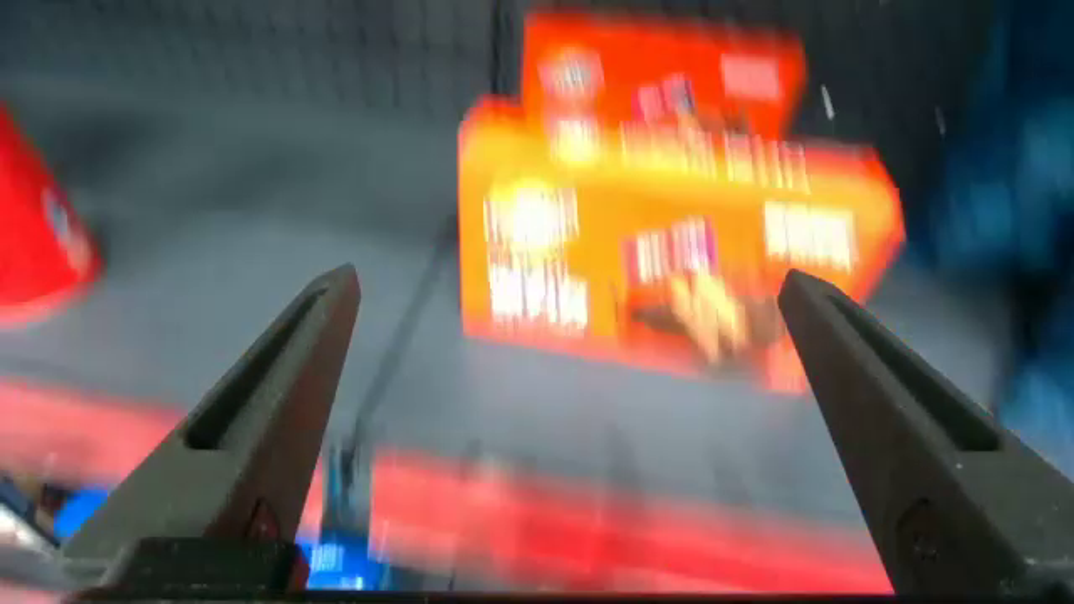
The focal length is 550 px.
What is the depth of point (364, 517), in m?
0.25
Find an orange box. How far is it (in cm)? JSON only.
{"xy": [613, 69], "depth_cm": 36.6}
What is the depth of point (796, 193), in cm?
22.9
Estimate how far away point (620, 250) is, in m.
0.25
